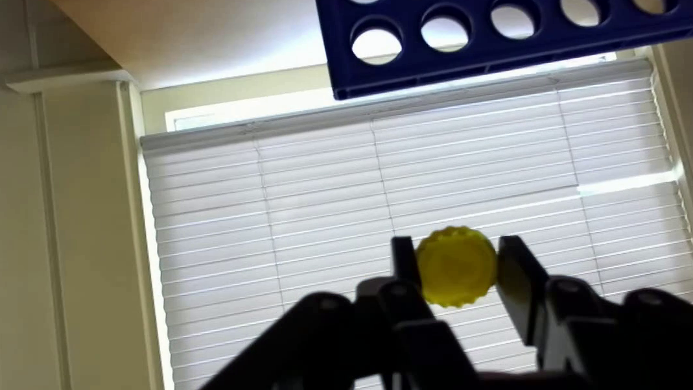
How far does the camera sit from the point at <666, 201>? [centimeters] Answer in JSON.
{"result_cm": 77}
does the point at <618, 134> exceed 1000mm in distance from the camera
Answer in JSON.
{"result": false}
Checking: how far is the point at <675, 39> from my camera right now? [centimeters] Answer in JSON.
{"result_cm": 24}
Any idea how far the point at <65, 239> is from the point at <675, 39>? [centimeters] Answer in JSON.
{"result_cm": 78}
